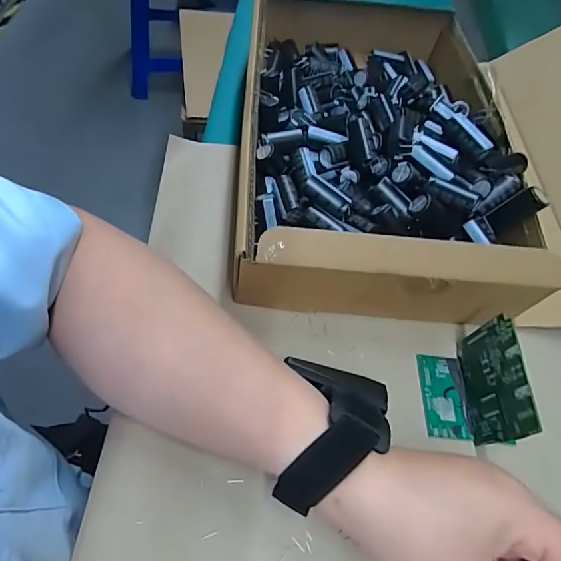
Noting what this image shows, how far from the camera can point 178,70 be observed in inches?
55.63

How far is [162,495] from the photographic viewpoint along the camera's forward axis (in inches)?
10.43

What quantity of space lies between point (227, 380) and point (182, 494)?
0.088 metres

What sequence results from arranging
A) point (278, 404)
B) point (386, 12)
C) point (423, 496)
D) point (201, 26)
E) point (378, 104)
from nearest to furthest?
point (423, 496) → point (278, 404) → point (378, 104) → point (386, 12) → point (201, 26)

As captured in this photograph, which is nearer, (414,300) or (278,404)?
(278,404)

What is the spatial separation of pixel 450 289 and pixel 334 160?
0.426 feet

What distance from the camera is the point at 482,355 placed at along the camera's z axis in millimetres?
312

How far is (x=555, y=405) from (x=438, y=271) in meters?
0.136

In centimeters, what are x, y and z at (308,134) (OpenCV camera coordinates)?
(2.3, -12.6, 36.7)

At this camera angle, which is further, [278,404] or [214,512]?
[214,512]

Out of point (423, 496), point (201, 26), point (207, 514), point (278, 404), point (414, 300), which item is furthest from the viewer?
point (201, 26)

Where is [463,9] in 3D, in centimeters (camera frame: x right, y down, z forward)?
(27.5, -41.5, 67.1)

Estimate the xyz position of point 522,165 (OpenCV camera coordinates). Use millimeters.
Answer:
(187, -91, 354)

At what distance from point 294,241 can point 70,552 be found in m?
0.229

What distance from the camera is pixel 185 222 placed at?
0.370 metres

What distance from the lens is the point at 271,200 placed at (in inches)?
12.41

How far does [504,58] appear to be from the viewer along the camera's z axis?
52.5cm

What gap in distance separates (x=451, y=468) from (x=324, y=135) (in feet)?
0.862

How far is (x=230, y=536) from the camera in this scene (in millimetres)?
260

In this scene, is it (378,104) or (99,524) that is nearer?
(99,524)

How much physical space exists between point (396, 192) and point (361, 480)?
0.202 metres

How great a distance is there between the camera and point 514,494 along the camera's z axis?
21.2 cm

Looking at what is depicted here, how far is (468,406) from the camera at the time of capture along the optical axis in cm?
31.9
